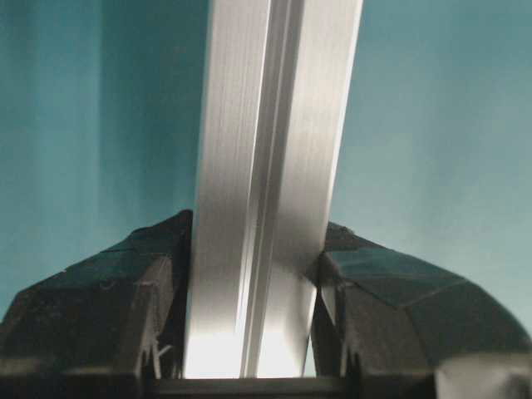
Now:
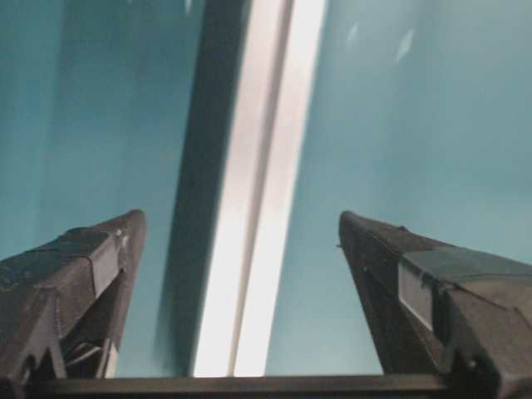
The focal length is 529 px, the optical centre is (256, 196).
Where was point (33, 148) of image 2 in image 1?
[15, 48]
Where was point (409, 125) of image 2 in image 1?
out of view
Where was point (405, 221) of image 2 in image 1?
[496, 127]
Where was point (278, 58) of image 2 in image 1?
out of view
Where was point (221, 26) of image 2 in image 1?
out of view
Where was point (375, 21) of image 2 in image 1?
out of view
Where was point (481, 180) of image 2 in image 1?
out of view
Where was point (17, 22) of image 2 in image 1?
out of view
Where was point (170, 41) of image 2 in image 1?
out of view
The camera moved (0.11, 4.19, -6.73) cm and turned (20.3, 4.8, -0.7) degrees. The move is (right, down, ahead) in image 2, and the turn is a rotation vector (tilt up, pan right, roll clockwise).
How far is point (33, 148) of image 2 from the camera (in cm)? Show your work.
Match in image 1: (15, 48)
Lens distortion: small
Corrected for the turn = (15, 48) rotated by (-20.3, -4.8, 0.7) degrees = (-30, 234)
Disparity in y = 234 − 148 = 86 px
Pixels from centre = 234 − 196 = 38 px
Depth = (focal length × move down − pixels from centre × move ahead) ÷ disparity = (529 × 4.19 − 38 × (-6.73)) ÷ 86 = (2216.51 − (-255.74)) ÷ 86 = 2472.25 ÷ 86 = 28.7 cm
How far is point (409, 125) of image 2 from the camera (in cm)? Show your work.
Match in image 1: out of view, so can't triangulate
Depth by eye ≈ 31.4 cm
